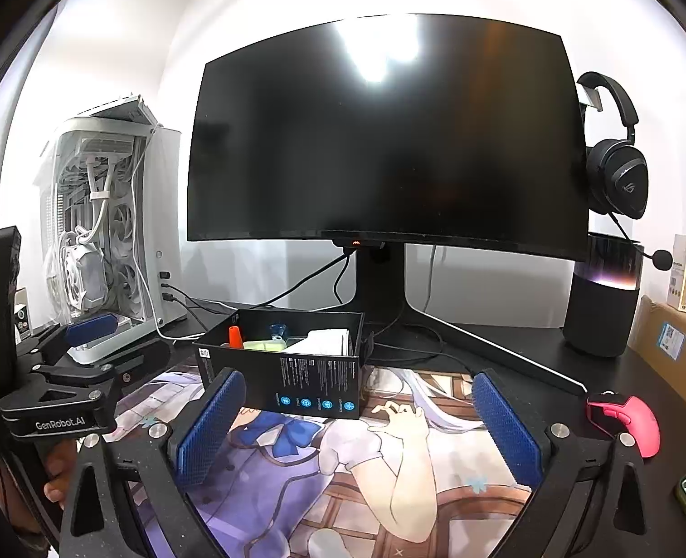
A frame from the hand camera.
Operator: I'd like the distance from the camera to the spot at pixel (326, 459).
Robot: 19.9 centimetres.
Operator: What distance separates the table at (550, 357) from the camera?
Robot: 33.2 centimetres.
Operator: How far is the spot at pixel (167, 124) from me, looking through this camera?
Robot: 72.8 centimetres.
Operator: Distance of the spot at pixel (520, 340) from the lens?
Robot: 40.2 centimetres.
